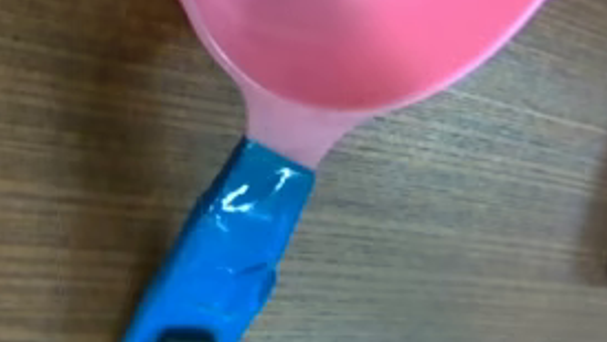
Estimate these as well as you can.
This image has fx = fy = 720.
**Question:** Of the surface at [365, 12] and the surface at [495, 171], which sits deeper in the scene?
A. the surface at [365, 12]
B. the surface at [495, 171]
**Answer:** B

**Question:** How far from the camera would you say the surface at [398, 340] is?
A. 19.7 cm
B. 11.3 cm
**Answer:** A

**Question:** Estimate the distance that separates the surface at [146, 76] and the surface at [398, 340].
A. 18.0 cm
B. 54.4 cm
C. 31.3 cm
D. 10.3 cm
**Answer:** D

**Question:** Depth estimate for the surface at [354, 78], please.
A. 6.7 cm
B. 24.9 cm
C. 12.9 cm
**Answer:** C

**Question:** which is deeper the surface at [146, 76] or the surface at [460, 124]
A. the surface at [460, 124]
B. the surface at [146, 76]
**Answer:** A

**Question:** Quick one: depth of the surface at [559, 217]?
A. 7.6 cm
B. 12.7 cm
C. 21.2 cm
**Answer:** C

**Question:** Give the 3D distance separating the surface at [365, 12] and the surface at [460, 124].
A. 2.5 cm
B. 1.8 cm
C. 3.6 cm
D. 5.2 cm
**Answer:** D

